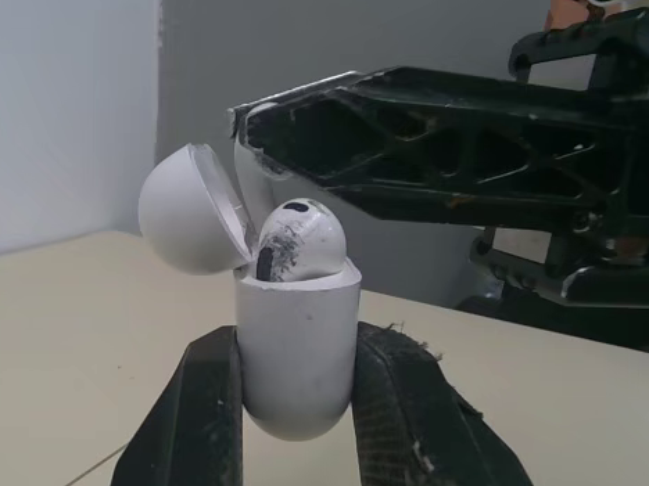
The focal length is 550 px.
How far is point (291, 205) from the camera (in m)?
0.08
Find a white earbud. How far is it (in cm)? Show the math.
Pixel: (301, 245)
Endpoints: (260, 240), (344, 240)
Apparent size = 344 - 260 = 84 px
Real size ~ 1.3 cm
Depth = focal length * real size / apparent size = 550 * 1.3 / 84 = 8.5 cm
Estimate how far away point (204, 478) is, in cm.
6.1
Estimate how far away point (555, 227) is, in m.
0.11
